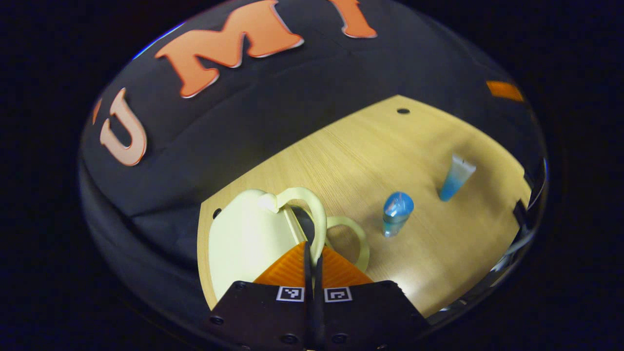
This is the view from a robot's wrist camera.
Prompt: How much farther than point (297, 288) is point (403, 152) from the camera? [mm]
Response: 322

Prompt: How much farther than point (281, 283) is point (272, 63) from the camera? [mm]
Response: 182

Prompt: How much farther than point (271, 273) is point (421, 152) from the camera? [mm]
Response: 271

Prompt: How much farther than the blue bottle at (396, 213) is point (368, 179) from the camera? [mm]
Response: 226

Prompt: Please give distance of the blue bottle at (396, 213) from point (271, 273). [mm]
Response: 141

Prompt: So how far is point (281, 283) from point (368, 179)? [mm]
Response: 353

Prompt: Measure the straight-line distance from point (297, 288) to point (403, 152). [mm]
Response: 447

